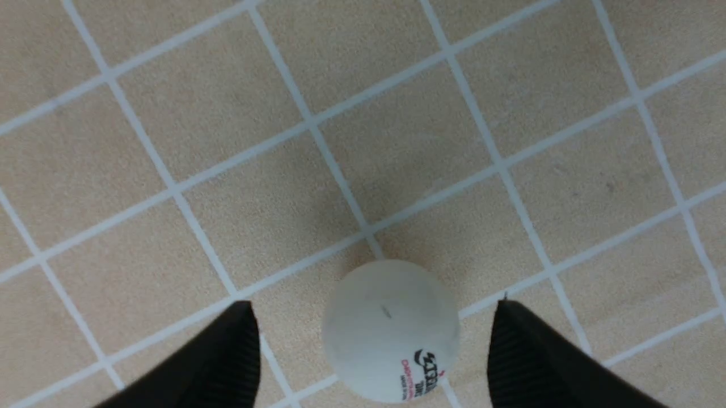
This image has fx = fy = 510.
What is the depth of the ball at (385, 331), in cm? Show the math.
Real size: about 3.7 cm
Opposite edges: (322, 331), (459, 331)
Apparent size = 459 - 322 = 137 px
Depth = focal length * real size / apparent size = 510 * 3.7 / 137 = 13.8 cm
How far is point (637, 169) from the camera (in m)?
0.165
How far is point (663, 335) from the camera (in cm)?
17.4
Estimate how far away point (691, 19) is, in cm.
16.0
